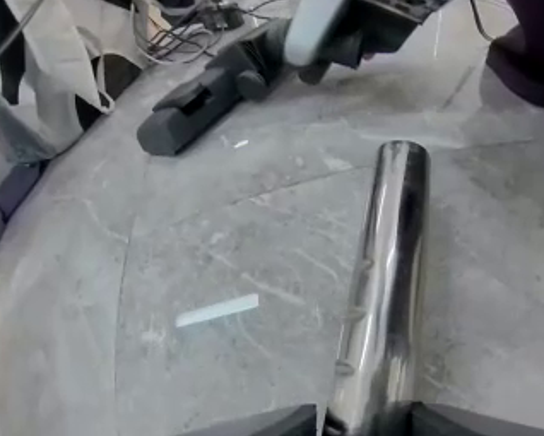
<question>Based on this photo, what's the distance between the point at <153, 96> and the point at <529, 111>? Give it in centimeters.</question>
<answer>47.9</answer>
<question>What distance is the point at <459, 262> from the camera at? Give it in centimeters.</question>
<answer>11.2</answer>
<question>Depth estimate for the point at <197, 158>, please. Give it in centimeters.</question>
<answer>24.8</answer>
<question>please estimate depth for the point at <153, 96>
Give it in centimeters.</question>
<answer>40.4</answer>
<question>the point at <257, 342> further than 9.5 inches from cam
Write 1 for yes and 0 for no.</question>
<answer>0</answer>
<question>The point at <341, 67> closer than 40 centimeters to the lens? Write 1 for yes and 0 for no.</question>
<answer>1</answer>
